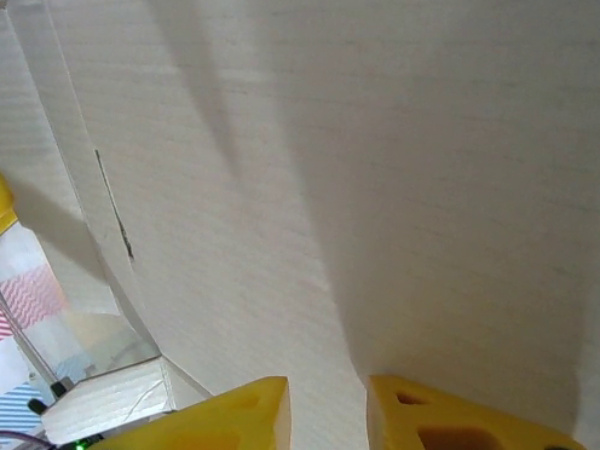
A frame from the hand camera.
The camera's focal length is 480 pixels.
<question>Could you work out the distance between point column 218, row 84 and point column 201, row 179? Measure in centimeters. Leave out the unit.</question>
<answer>2.6</answer>
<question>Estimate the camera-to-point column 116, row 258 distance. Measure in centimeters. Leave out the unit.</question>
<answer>18.1</answer>
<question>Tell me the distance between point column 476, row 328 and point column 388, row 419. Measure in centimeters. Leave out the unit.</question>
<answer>1.9</answer>
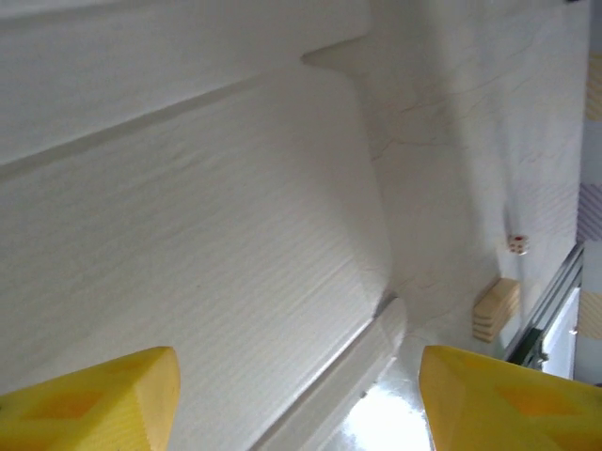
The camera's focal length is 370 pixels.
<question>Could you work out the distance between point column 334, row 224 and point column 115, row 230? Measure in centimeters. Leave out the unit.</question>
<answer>9.4</answer>
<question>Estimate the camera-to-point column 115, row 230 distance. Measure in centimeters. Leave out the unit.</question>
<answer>10.6</answer>
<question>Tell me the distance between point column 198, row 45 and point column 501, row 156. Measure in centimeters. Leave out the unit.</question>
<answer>26.5</answer>
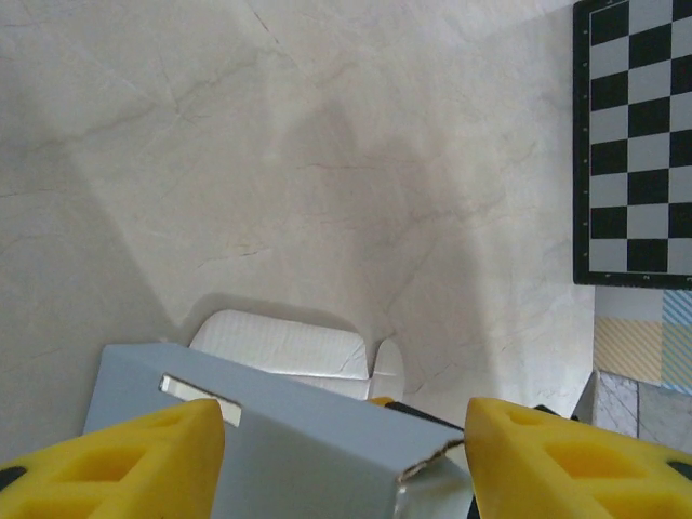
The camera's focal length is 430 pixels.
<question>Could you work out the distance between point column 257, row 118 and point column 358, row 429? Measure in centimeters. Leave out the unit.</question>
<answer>16.0</answer>
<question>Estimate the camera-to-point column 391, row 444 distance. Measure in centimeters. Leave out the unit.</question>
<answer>9.7</answer>
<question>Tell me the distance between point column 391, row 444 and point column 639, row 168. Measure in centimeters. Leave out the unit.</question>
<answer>54.5</answer>
